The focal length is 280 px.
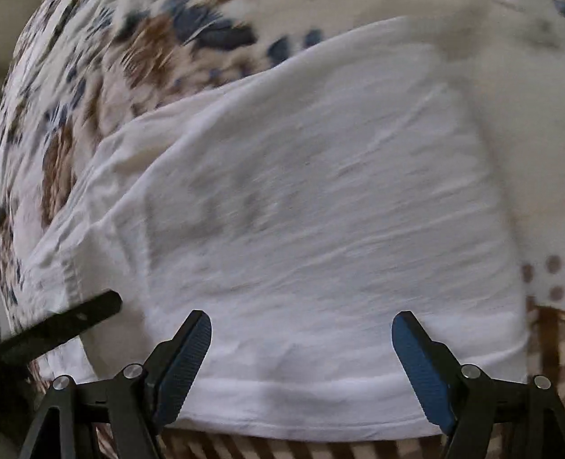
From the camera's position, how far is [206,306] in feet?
0.616

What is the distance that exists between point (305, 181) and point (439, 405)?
12.6cm

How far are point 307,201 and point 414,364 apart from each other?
0.331 ft

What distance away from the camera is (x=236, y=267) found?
17.7cm

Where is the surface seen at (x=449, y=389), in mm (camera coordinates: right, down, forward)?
(46, 44, 57)

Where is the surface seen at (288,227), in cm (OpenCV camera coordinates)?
(0.3, -0.1, 16.0)

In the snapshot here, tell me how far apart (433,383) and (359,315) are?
83 mm

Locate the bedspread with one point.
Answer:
[168,38]

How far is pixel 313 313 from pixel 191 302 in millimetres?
92

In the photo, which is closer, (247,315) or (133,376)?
(133,376)

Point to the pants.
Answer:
(325, 214)

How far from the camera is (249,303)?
17.5 centimetres

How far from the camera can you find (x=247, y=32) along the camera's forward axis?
18.5 cm

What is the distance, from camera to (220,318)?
7.21 inches

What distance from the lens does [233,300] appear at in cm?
17.9

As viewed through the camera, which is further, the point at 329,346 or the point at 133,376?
the point at 329,346

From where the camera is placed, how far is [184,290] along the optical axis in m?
0.195

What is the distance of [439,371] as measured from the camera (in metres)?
0.066
